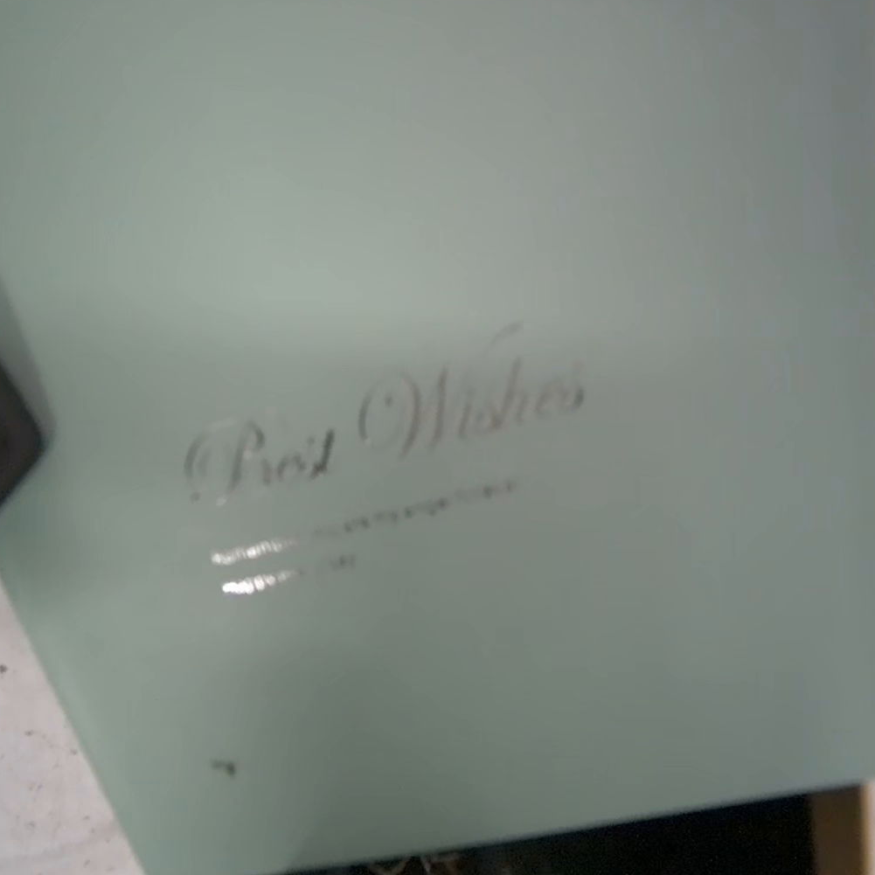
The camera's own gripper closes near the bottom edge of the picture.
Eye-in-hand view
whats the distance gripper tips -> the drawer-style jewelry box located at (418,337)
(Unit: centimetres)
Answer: The drawer-style jewelry box located at (418,337) is 7.5 centimetres away.
